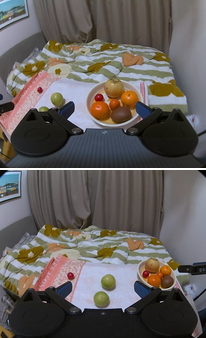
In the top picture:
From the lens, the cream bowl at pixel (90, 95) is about 35.6 cm away.
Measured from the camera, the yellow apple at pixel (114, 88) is 33.2 cm away.
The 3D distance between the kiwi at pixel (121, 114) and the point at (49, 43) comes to 132.3 cm.
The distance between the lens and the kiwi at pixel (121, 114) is 26.7 cm.
